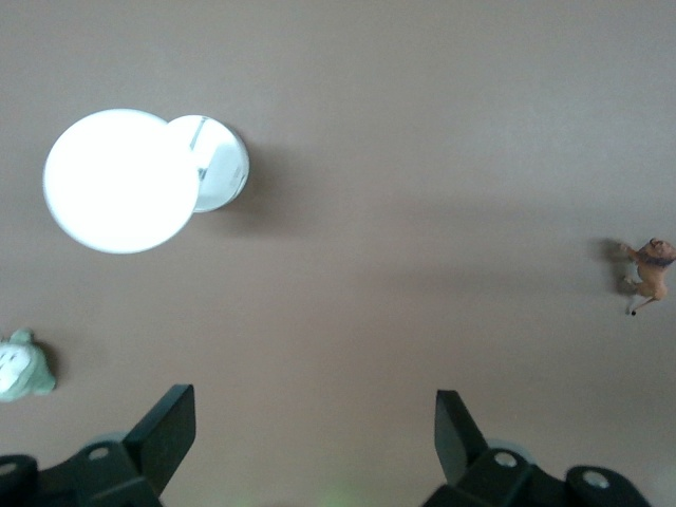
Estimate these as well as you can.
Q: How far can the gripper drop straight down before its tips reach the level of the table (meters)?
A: 0.418 m
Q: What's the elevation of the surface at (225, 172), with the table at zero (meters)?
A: 0.036 m
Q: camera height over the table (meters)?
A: 0.565 m
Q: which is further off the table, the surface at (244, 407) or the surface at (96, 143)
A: the surface at (96, 143)
